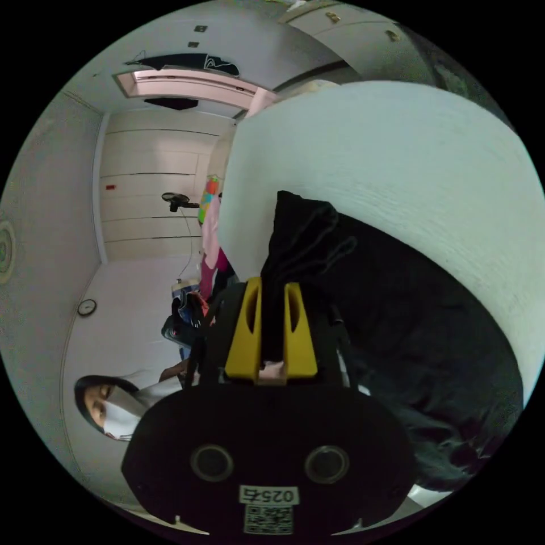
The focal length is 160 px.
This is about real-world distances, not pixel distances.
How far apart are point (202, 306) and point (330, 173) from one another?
102.8 cm

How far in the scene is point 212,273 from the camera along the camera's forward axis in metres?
0.85

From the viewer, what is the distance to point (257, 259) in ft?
1.16

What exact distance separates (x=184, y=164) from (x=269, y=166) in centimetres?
310.3

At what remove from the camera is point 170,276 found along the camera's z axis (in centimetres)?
302.3

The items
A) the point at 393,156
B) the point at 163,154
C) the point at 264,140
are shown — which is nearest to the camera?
the point at 393,156

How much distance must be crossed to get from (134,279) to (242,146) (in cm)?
342.2

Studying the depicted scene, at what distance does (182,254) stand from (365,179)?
3.77m

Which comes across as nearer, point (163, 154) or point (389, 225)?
point (389, 225)

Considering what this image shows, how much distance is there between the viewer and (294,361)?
0.06 m

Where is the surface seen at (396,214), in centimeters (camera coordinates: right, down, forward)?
(11.9, -6.2, 12.3)

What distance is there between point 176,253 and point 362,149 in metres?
3.75

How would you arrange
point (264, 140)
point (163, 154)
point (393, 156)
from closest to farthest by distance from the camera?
point (393, 156) → point (264, 140) → point (163, 154)

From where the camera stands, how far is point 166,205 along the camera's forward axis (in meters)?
2.44

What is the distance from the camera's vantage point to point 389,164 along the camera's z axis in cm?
11.5

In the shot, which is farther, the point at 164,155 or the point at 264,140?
the point at 164,155

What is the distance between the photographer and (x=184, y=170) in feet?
7.43

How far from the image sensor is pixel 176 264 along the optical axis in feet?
10.35

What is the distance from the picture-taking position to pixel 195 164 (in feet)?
7.56

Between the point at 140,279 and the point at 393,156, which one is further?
the point at 140,279

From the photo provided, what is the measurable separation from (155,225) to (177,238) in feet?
1.81

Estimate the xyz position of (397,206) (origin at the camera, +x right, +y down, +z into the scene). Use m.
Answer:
(0.121, -0.069, 0.120)

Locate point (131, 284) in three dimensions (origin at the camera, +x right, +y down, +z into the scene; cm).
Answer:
(-280.1, 13.4, 237.5)
